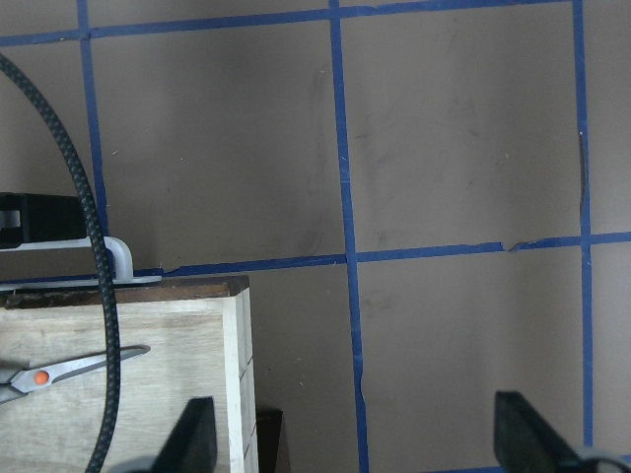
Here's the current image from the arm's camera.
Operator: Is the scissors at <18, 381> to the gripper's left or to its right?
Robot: left
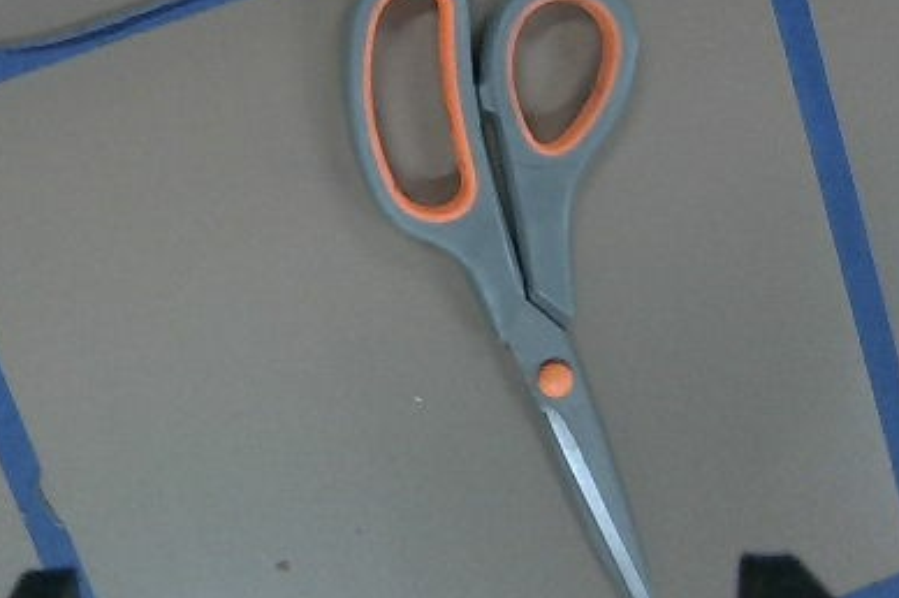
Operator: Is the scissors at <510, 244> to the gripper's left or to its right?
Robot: right
